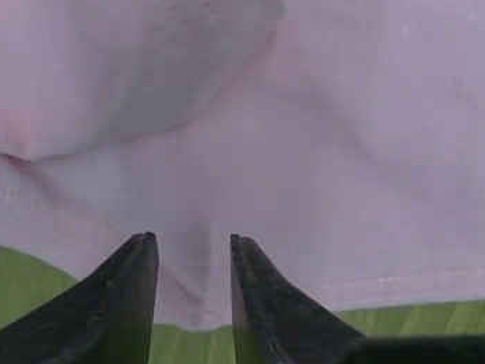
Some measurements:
[request] Which way is the pink t-shirt near (433, 94), left or right of the gripper jaws?
[reply] right
